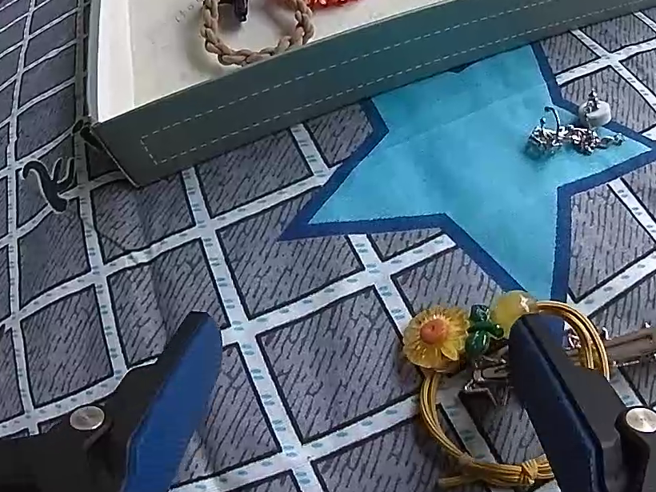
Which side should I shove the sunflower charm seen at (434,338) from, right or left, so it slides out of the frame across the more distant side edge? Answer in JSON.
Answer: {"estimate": "right"}
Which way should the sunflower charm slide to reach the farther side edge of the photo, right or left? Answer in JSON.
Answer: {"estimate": "left"}
